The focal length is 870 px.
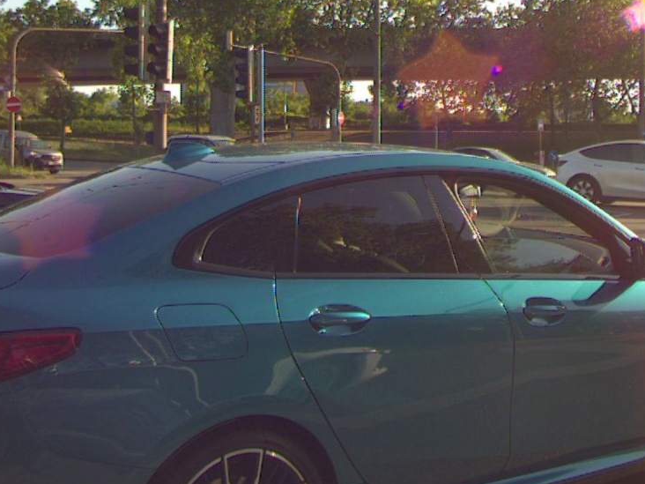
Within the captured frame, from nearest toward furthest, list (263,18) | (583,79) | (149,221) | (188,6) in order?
(149,221)
(188,6)
(263,18)
(583,79)

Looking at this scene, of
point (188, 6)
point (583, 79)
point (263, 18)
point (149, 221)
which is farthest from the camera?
point (583, 79)

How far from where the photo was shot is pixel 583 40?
70.0m

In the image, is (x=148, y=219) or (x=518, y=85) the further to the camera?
(x=518, y=85)

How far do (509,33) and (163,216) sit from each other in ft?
261

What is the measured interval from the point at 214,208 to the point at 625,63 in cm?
6909

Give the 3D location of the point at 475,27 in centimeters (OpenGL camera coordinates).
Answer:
(1401, 1874, -7815)

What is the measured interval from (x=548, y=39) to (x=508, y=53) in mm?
3441

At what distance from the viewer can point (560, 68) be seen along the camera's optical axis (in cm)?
6835

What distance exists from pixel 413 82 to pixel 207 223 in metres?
75.8

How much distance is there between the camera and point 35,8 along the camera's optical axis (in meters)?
56.6

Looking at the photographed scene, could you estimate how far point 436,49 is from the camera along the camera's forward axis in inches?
3006

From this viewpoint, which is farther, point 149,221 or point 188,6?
point 188,6

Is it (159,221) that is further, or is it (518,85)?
(518,85)

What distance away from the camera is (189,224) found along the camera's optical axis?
2703 mm

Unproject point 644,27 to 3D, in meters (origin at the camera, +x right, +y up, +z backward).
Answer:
(24.51, 15.65, -65.41)

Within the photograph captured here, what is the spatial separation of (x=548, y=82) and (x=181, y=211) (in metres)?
75.4

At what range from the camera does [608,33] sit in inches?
2616

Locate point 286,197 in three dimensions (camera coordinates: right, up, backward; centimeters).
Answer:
(-12, 14, -285)

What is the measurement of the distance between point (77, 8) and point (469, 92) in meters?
34.2

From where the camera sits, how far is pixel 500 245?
13.8 feet

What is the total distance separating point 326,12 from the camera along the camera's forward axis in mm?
54106

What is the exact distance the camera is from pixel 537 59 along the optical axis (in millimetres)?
72035
